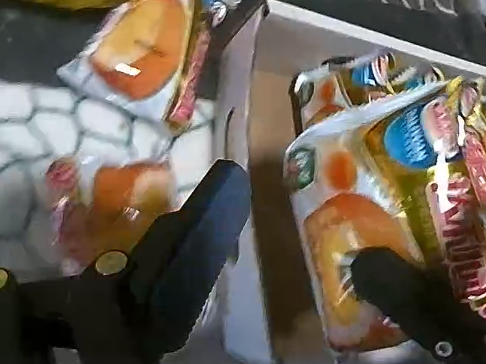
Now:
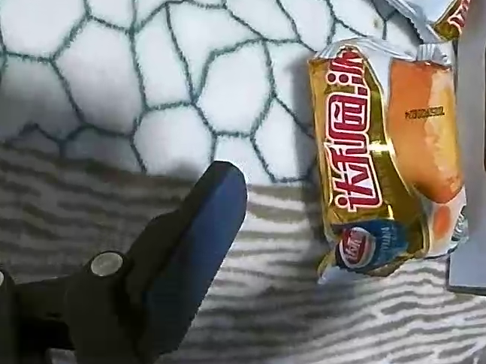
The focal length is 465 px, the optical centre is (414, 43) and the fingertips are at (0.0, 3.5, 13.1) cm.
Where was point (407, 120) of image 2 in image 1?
[108, 222]
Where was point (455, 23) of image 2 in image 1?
[178, 118]
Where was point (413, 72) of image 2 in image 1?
[119, 176]
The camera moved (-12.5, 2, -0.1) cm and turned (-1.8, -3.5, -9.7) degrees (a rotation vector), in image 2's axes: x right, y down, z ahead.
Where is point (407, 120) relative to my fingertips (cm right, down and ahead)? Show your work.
In image 1: (108, 222)
Lens distortion: too large to triangulate
Depth ≈ 16.5 cm
Right of the camera = (x - centre x) × depth / focal length = (407 - 414) × 16.5 / 465 = -0.2 cm
Down from the camera = (y - centre y) × depth / focal length = (120 - 43) × 16.5 / 465 = 2.7 cm
From the fingertips = (right, down, depth) - fingertips = (-0.2, 2.7, 16.5) - (0.0, 3.5, 13.1) = (-0.2, -0.8, 3.4) cm
If I closed now, would that point be between the fingertips? no
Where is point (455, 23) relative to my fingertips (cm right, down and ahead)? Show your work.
In image 1: (178, 118)
Lens distortion: too large to triangulate
Depth ≈ 21.3 cm
Right of the camera = (x - centre x) × depth / focal length = (455 - 414) × 21.3 / 465 = 1.9 cm
Down from the camera = (y - centre y) × depth / focal length = (23 - 43) × 21.3 / 465 = -0.9 cm
From the fingertips = (right, down, depth) - fingertips = (1.9, -0.9, 21.3) - (0.0, 3.5, 13.1) = (1.9, -4.4, 8.2) cm
If I closed now, would that point be between the fingertips? no
